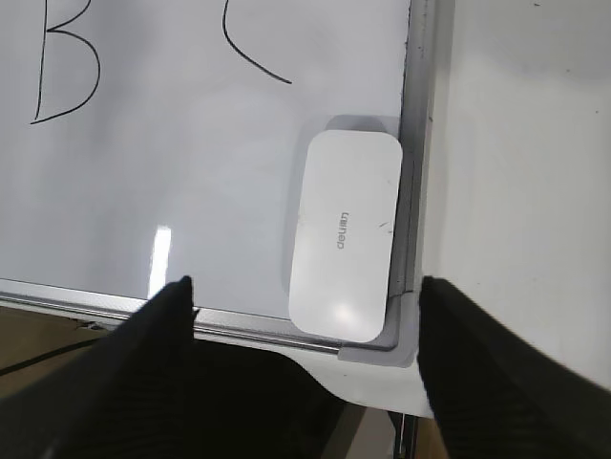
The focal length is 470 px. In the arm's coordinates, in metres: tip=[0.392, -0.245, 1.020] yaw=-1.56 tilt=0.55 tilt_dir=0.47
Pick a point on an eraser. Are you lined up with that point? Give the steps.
Eraser: at (346, 234)
Where the gripper would land: (372, 268)
Offset right in the image ≈ -0.017 m
Offset up in the image ≈ 0.021 m
Image right, in the arm's axes = (cos(yaw), sin(yaw)) = (cos(-1.56), sin(-1.56)) = (0.011, -1.000)
Image up, in the arm's axes = (-sin(yaw), cos(yaw)) = (1.000, 0.011)
Move = offset right × image right + offset up × image up = -0.017 × (0.011, -1.000) + 0.021 × (1.000, 0.011) = (0.021, 0.017) m
Goal = tip + move = (0.392, -0.245) + (0.021, 0.017) = (0.413, -0.228) m
Length of the move = √(0.021² + 0.017²) = 0.027 m
Lined up (within 0.02 m)? 0.027 ≥ 0.02, so no
